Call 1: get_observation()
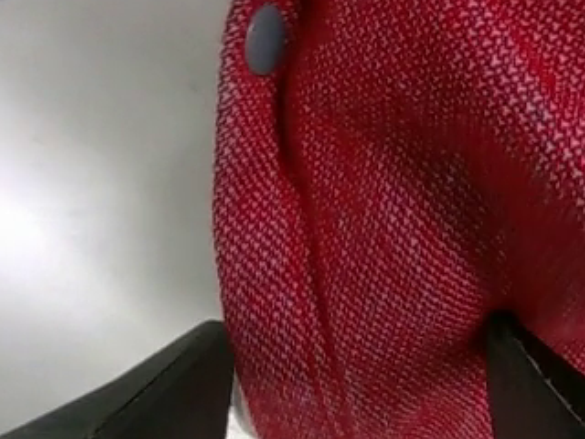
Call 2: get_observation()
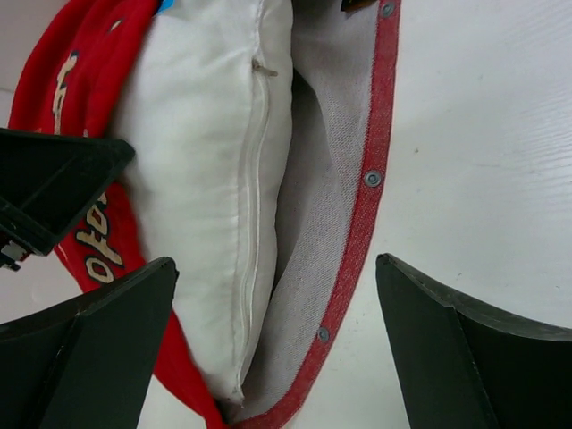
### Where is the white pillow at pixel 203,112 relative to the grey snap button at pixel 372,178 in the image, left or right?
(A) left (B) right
(A) left

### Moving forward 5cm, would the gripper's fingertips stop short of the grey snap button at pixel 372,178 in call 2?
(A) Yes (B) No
(A) Yes

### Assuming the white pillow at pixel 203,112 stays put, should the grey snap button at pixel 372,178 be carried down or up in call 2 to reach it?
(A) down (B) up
(B) up

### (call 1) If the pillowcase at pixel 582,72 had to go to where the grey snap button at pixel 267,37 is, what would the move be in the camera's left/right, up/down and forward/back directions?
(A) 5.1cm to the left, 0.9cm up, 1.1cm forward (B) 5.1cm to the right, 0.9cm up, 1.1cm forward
(A) 5.1cm to the left, 0.9cm up, 1.1cm forward

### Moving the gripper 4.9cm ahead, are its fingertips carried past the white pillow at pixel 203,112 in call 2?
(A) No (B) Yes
(A) No

